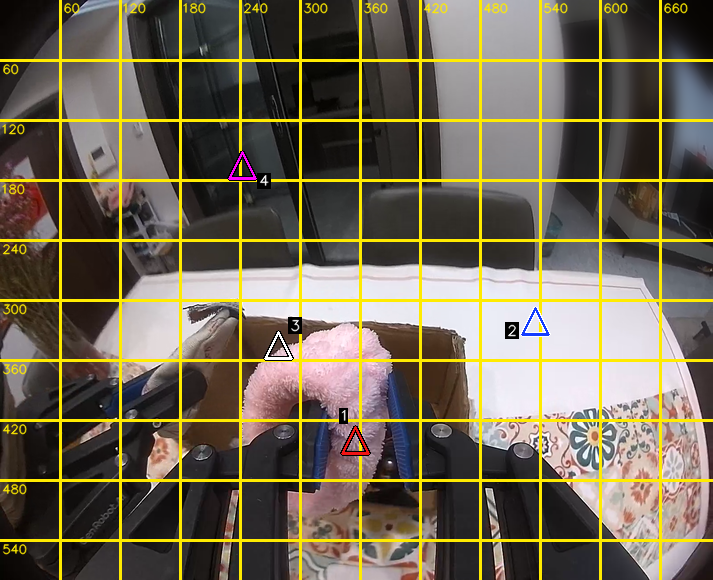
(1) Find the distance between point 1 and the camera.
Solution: 9.6 cm
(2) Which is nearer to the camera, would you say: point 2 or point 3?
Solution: Point 3
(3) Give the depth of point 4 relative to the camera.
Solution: 134.6 cm
